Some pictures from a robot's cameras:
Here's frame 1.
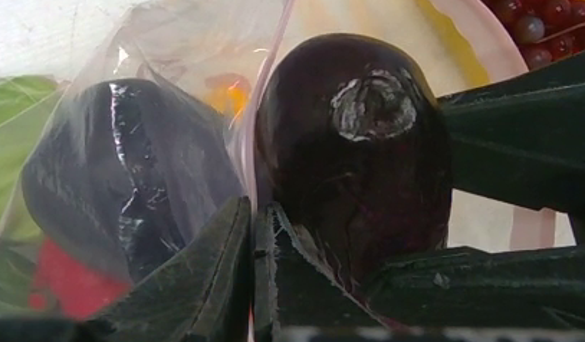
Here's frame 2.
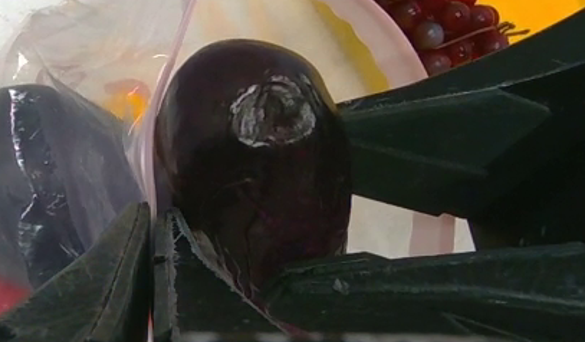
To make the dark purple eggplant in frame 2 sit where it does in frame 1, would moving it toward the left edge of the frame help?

No

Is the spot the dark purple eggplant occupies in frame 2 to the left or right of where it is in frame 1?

Left

